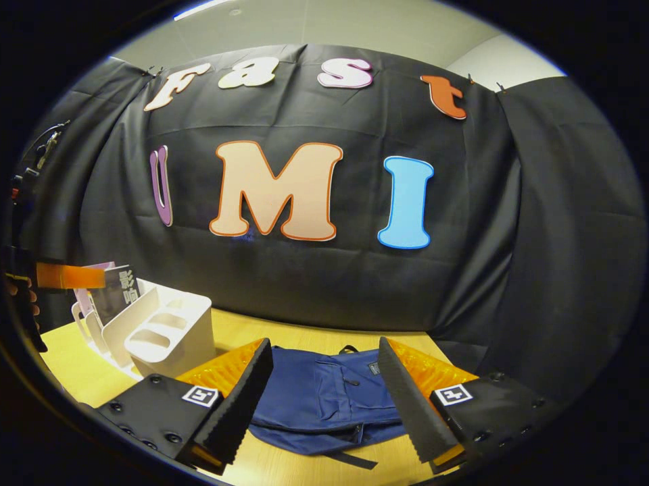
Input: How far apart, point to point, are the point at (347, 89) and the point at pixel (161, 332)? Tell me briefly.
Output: It comes to 0.841 metres.
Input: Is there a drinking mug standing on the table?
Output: No, there is no mug on the table.
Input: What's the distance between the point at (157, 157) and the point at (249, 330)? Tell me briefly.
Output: Estimated: 0.664 metres.
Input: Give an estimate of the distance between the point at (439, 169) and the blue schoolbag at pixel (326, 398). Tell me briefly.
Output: I get 0.697 metres.
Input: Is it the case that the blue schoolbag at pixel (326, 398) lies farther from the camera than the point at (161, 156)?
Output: no
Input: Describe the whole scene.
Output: A fisheye view shows a two-fingered gripper reaching over a light wooden table where a bag lies beside a white plastic holder with books in it. Behind the table hangs a dark curtain decorated with large colourful letters.
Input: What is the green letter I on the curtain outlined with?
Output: The letter I is blue, with a darker blue outline.
